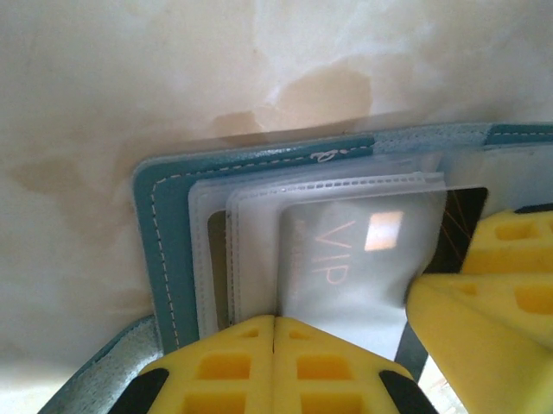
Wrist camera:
<question>Which side would I find the card holder at (164, 259) on relative to my fingers, left or right?</question>
<answer>left</answer>
<question>How much up-down offset separates the card holder at (164, 259) from the TCP's approach line in the tool frame in cm? Roughly is fine.</question>
<answer>up by 3 centimetres</answer>
